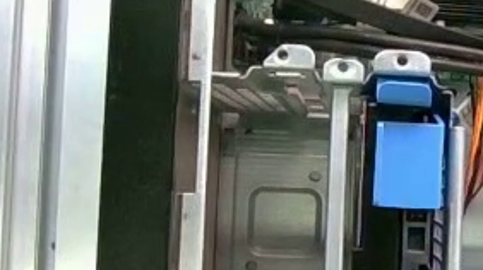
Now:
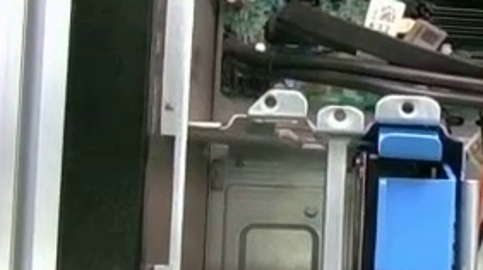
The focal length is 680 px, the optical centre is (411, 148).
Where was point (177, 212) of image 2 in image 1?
[202, 148]
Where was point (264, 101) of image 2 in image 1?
[277, 55]
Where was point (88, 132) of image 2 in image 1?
[127, 76]
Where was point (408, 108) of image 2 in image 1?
[402, 61]
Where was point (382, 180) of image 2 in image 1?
[380, 123]
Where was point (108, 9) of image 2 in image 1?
out of view
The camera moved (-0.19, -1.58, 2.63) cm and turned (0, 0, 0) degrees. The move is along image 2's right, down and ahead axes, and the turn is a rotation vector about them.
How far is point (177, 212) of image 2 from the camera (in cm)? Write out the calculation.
In image 1: (202, 148)
Lens distortion: small
Without the rotation = (202, 148) rotated by (0, 0, 0) degrees = (202, 148)
Disparity in y = 148 - 212 = -64 px
Pixels from centre = 148 - 148 = 0 px
Depth = (focal length * move down - pixels from centre * move ahead) / disparity = (680 * (-1.58) - 0 * 2.63) / (-64) = (-1074.4 - 0) / (-64) = -1074.4 / (-64) = 16.8 cm
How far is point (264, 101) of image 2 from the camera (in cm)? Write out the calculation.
In image 1: (277, 55)
Lens distortion: small
Without the rotation = (277, 55) rotated by (0, 0, 0) degrees = (277, 55)
Disparity in y = 55 - 101 = -46 px
Pixels from centre = 55 - 148 = -93 px
Depth = (focal length * move down - pixels from centre * move ahead) / disparity = (680 * (-1.58) - (-93) * 2.63) / (-46) = (-1074.4 - (-244.59)) / (-46) = -829.81 / (-46) = 18.0 cm
